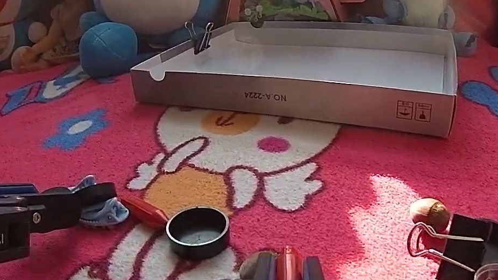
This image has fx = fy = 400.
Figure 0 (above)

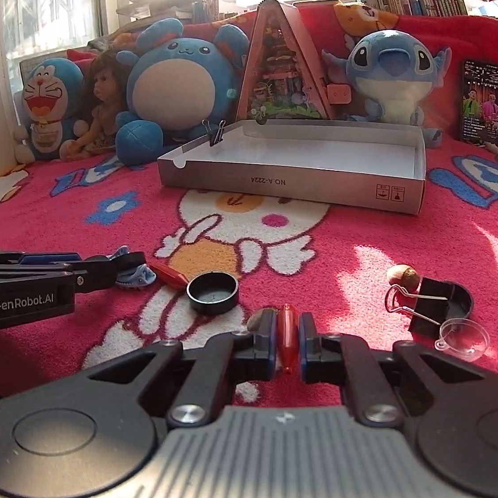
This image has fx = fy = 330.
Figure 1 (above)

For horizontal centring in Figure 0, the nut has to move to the left.
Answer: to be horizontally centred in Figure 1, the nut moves left.
